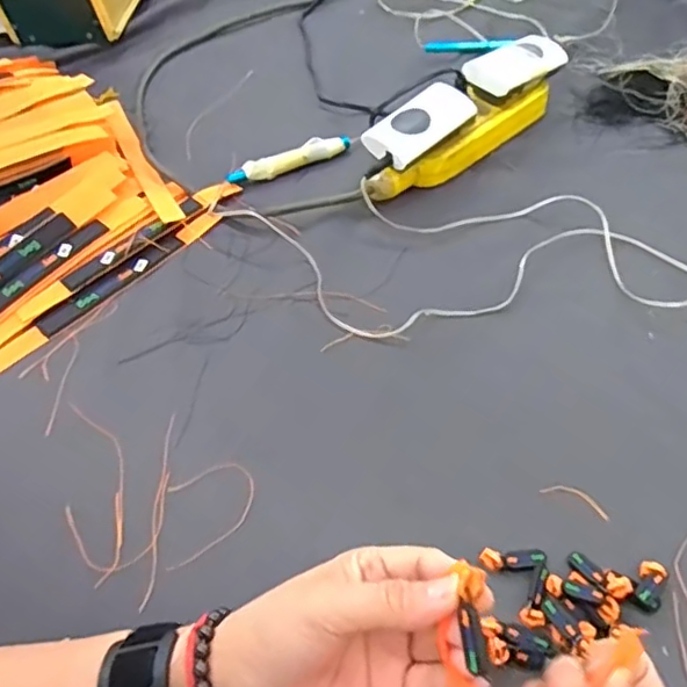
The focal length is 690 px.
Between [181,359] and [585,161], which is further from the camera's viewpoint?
[585,161]

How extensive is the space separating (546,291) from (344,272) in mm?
161

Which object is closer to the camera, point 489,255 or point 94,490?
point 94,490

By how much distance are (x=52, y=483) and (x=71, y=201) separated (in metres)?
0.26

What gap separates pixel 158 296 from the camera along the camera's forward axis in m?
0.56

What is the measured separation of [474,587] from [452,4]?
740mm

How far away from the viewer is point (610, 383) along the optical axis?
501 mm

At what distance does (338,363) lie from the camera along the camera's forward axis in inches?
20.14

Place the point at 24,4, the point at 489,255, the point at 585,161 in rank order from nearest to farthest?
1. the point at 489,255
2. the point at 585,161
3. the point at 24,4

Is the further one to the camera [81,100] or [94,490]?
[81,100]

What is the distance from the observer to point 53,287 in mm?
562

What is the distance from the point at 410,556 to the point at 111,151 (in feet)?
1.60

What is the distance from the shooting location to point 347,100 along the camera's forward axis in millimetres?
725

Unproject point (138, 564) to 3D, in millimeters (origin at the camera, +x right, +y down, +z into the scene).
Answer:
(-128, 138, 428)

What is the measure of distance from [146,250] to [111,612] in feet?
0.99

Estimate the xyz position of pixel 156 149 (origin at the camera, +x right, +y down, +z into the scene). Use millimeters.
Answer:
(-183, -190, 669)

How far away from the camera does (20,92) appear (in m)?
0.65

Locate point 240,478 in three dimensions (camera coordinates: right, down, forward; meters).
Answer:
(-0.068, 0.090, 0.456)

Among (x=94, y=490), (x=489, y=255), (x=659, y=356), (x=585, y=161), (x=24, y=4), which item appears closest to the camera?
(x=94, y=490)

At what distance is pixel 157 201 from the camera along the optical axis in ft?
2.03

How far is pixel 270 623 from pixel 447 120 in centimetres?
45.0

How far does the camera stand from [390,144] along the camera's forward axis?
0.59 metres

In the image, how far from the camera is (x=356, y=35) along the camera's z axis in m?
0.79
